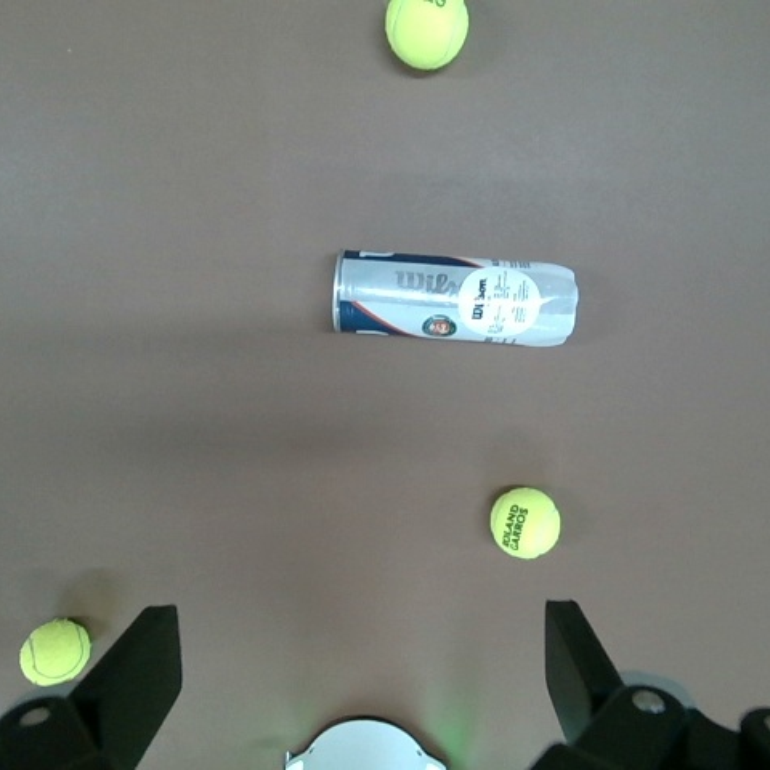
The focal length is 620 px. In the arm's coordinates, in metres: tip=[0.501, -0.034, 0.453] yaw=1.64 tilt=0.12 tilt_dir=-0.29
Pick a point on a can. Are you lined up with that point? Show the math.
Can: pixel (389, 292)
Going straight down, the gripper lands at: (408, 344)
Offset right in the image ≈ -0.014 m
Offset up in the image ≈ 0.056 m
Image right, in the arm's axes = (cos(yaw), sin(yaw)) = (cos(1.64), sin(1.64)) = (-0.069, 0.998)
Image up, in the arm's axes = (-sin(yaw), cos(yaw)) = (-0.998, -0.069)
Move = offset right × image right + offset up × image up = -0.014 × (-0.069, 0.998) + 0.056 × (-0.998, -0.069) = (-0.055, -0.018) m
New position = tip + move = (0.501, -0.034) + (-0.055, -0.018) = (0.446, -0.052) m
Length of the move = √((-0.055)² + (-0.018)²) = 0.058 m
Lined up (within 0.02 m)? 0.058 ≥ 0.02, so no
